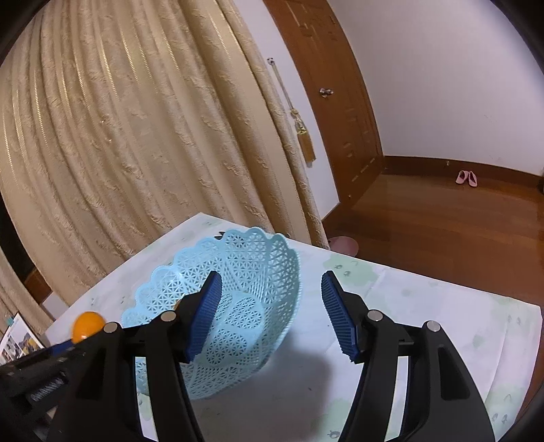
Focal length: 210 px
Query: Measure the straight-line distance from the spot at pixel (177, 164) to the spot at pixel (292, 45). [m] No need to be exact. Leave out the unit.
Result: 1.11
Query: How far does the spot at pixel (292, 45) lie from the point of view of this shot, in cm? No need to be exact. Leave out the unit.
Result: 101
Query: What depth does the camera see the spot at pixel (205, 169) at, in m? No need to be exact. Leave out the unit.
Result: 0.74
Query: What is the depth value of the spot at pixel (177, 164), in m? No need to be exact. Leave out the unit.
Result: 0.72
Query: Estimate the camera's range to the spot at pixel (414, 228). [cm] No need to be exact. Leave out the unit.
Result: 121
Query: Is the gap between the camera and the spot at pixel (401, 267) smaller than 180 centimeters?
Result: yes
